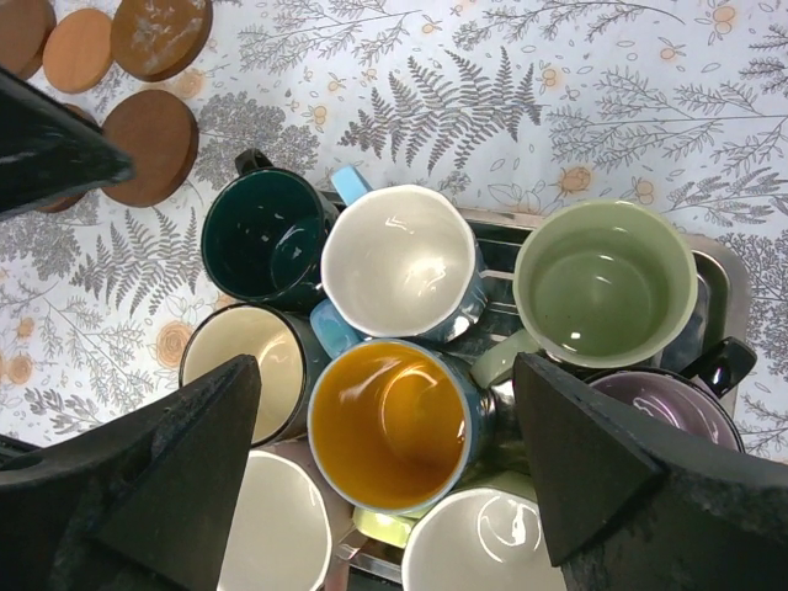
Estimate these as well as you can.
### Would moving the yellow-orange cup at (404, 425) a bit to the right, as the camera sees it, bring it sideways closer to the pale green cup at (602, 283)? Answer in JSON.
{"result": "yes"}

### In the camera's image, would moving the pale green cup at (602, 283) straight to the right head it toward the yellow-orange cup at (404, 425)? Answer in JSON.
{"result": "no"}

